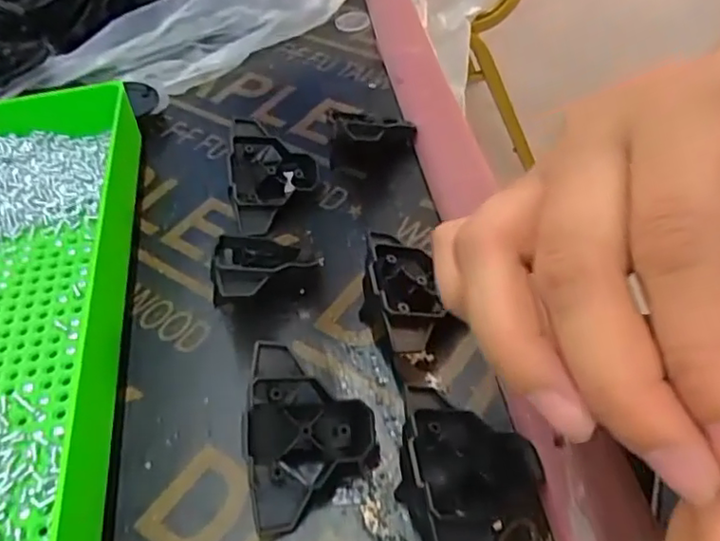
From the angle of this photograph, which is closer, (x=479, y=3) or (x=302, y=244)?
(x=302, y=244)

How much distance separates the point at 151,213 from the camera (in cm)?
30.6

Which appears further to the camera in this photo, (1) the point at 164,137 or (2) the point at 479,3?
(2) the point at 479,3

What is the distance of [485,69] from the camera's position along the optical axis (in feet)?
3.622

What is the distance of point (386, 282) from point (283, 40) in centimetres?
22.7

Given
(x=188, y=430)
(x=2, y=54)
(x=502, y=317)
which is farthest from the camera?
(x=2, y=54)

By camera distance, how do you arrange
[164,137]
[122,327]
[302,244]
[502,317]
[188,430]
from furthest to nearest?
[164,137] → [302,244] → [122,327] → [188,430] → [502,317]

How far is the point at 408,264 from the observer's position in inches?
10.09

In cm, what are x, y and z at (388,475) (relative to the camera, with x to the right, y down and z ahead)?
(1.0, 7.1, 20.6)

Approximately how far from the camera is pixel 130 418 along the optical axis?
230 mm

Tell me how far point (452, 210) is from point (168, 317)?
0.455 feet

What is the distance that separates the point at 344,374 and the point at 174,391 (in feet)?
0.221

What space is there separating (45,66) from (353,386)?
0.295m

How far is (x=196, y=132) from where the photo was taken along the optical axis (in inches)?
13.73

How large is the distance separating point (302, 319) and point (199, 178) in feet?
0.374

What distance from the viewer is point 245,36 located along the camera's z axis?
398mm

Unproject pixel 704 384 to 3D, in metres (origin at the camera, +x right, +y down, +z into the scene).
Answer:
(0.065, 0.022, 0.115)

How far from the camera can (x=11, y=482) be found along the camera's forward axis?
200 mm

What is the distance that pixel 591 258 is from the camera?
124mm

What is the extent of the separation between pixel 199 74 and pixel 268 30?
58 millimetres

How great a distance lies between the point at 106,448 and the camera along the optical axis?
214mm

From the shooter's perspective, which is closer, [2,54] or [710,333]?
[710,333]

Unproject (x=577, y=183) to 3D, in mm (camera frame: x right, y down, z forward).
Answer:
(50, -20, 141)
